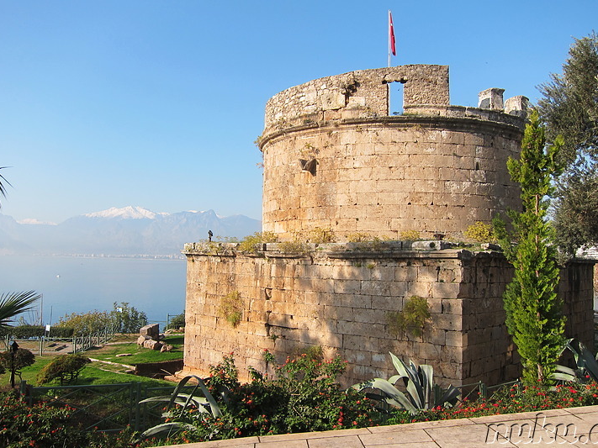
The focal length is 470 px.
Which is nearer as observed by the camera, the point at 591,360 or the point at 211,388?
the point at 211,388

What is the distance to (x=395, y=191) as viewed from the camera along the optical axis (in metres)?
11.5

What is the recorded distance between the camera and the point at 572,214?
1789 centimetres

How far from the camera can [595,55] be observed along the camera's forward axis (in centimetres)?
1725

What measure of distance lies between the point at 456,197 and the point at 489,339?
3.46 meters

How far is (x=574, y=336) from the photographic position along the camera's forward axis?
1391 cm

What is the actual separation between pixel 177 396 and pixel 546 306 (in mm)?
7289

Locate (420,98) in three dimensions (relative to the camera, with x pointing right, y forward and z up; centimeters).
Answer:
(305, 1172, 315)

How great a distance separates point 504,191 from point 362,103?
434cm

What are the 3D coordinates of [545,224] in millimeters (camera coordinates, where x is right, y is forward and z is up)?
(5040, 9516, -16)

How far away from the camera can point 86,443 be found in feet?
21.4

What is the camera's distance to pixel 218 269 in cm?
1376

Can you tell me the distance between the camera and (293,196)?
1286 centimetres

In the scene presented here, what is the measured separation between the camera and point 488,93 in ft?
41.7

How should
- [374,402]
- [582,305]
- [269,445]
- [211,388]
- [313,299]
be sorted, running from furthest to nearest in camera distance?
[582,305], [313,299], [374,402], [211,388], [269,445]

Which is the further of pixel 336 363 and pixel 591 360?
pixel 591 360

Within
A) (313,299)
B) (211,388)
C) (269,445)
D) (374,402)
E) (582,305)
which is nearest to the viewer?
(269,445)

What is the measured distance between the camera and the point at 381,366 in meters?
10.1

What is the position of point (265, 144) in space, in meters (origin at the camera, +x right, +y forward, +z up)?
(-1.04, 14.44, 2.45)

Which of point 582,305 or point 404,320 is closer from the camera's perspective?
point 404,320

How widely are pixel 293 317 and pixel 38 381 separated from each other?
323 inches

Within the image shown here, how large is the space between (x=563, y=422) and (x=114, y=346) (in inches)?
851

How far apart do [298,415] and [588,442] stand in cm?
363
